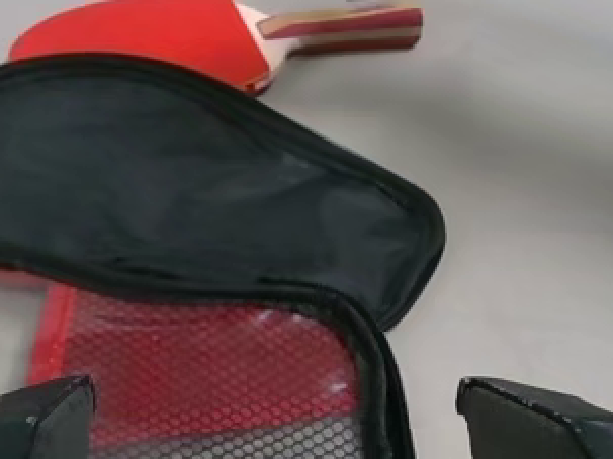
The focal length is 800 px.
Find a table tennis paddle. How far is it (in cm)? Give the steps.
Position in the image: (207, 33)
Edges: (26, 32), (365, 50)
Size in pixels = sqrt((365 - 26)^2 + (50 - 32)^2) = 339 px
Actual size ≈ 20.4 cm
Depth = focal length * actual size / size in pixels = 800 * 20.4 / 339 = 48.1 cm
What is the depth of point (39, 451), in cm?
7.4
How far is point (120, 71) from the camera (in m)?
0.41
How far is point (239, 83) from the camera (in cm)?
42.9
